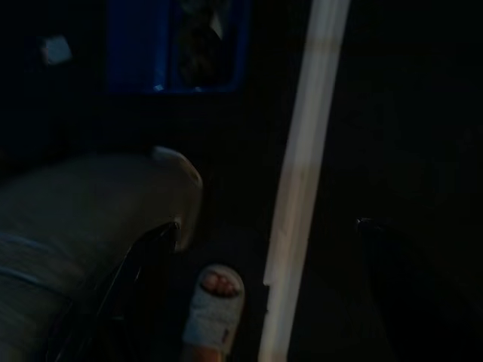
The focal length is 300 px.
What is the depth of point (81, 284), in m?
0.099
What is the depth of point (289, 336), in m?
0.611
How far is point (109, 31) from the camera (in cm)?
52.9
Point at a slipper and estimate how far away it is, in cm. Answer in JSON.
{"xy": [215, 313], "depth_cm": 56.9}
